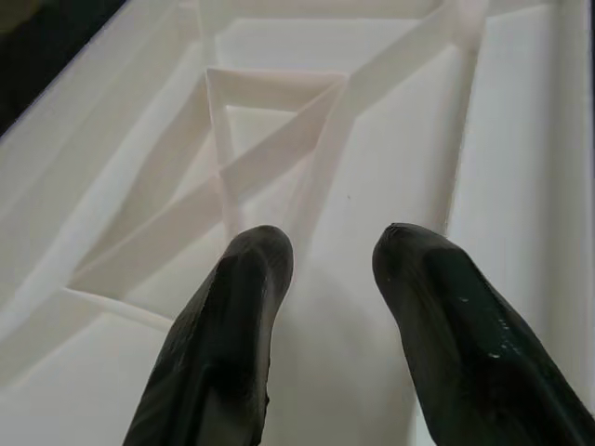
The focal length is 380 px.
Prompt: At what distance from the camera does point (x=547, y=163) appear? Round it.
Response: It's roughly 15 cm from the lens.

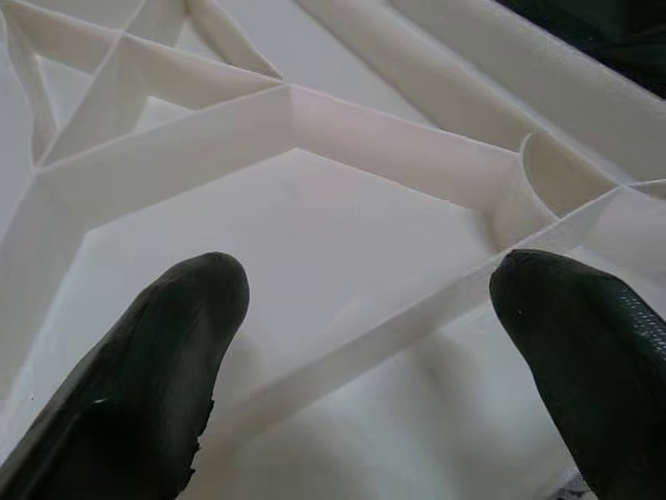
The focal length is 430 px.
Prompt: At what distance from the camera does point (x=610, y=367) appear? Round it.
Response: It's roughly 6 cm from the lens.

